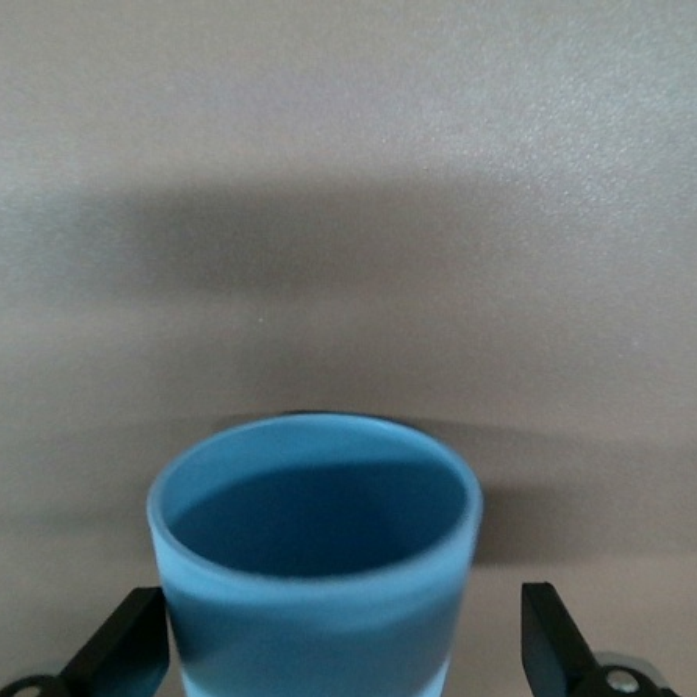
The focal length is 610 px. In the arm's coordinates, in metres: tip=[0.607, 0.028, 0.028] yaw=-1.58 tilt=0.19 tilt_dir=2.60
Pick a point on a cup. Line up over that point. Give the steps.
Cup: at (311, 624)
Spot straight below the gripper: (345, 597)
Error right in the image ≈ 0.001 m
Error up in the image ≈ 0.024 m, ignoring height (the point only appears below the landing spot because of the viewpoint)
Image right, in the arm's axes = (cos(yaw), sin(yaw)) = (cos(-1.58), sin(-1.58)) = (-0.009, -1.000)
Image up, in the arm's axes = (-sin(yaw), cos(yaw)) = (1.000, -0.009)
Move = error right × image right + error up × image up = 0.001 × (-0.009, -1.000) + 0.024 × (1.000, -0.009) = (0.024, -0.001) m
Goal = tip + move = (0.607, 0.028) + (0.024, -0.001) = (0.631, 0.027) m
Distance to move = √(0.024² + (-0.001)²) = 0.024 m
Already lined up (within 0.02 m)? 0.024 ≥ 0.02, so no
